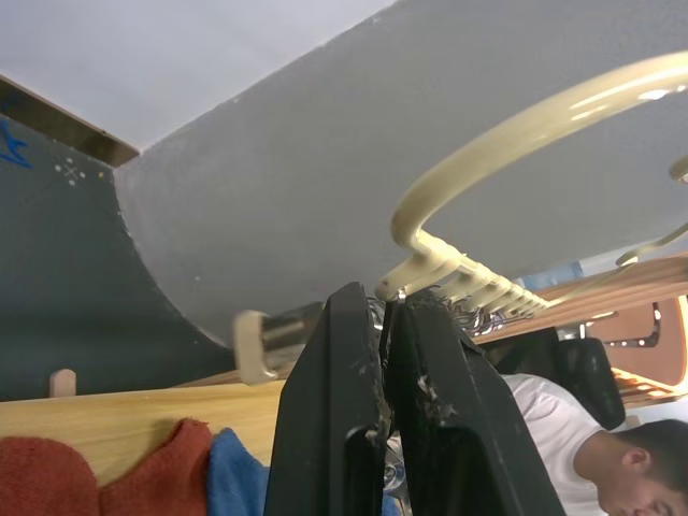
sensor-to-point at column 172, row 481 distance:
28.2 cm
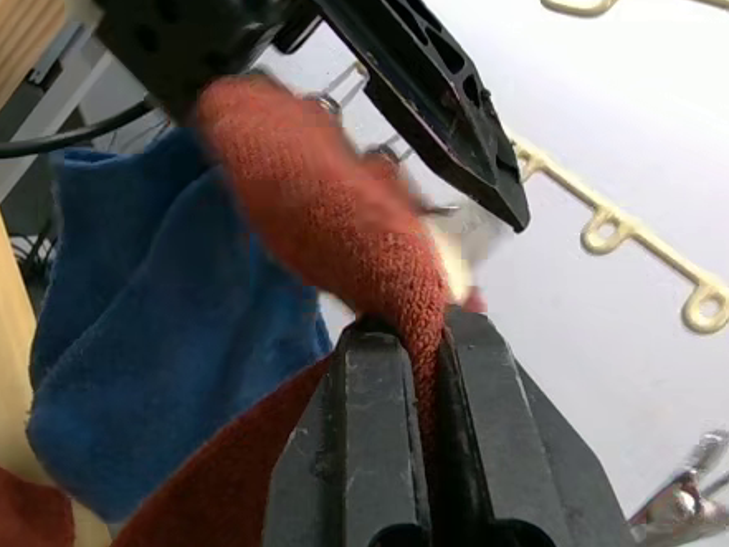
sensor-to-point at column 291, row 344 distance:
18.8 cm
